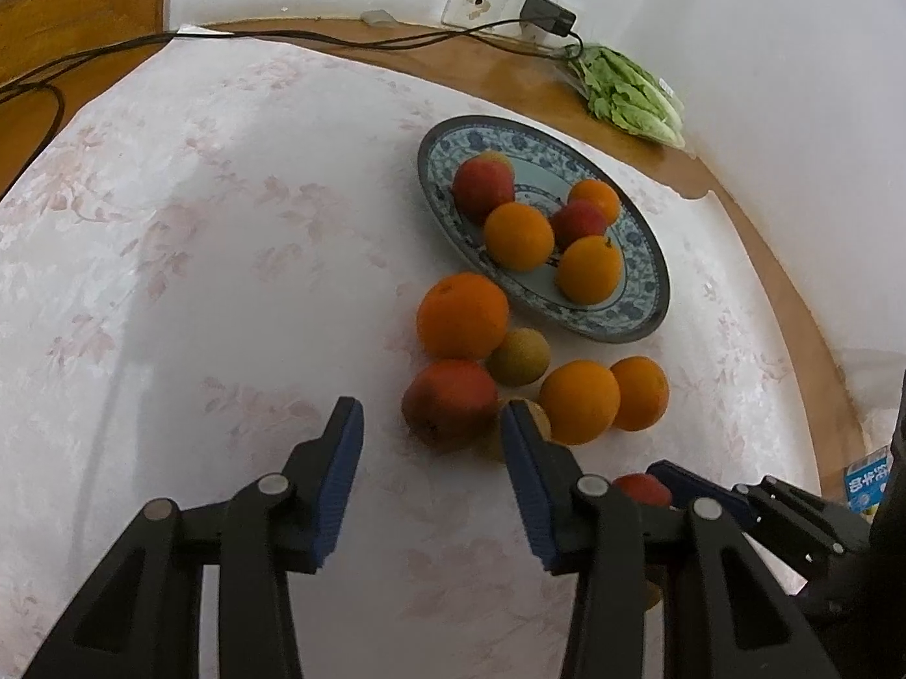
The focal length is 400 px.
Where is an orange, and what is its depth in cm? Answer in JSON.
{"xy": [462, 318], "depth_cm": 14.1}
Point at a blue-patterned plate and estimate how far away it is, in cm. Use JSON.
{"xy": [548, 166], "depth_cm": 26.8}
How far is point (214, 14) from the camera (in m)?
0.27
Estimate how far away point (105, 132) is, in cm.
15.8
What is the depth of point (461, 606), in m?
0.11
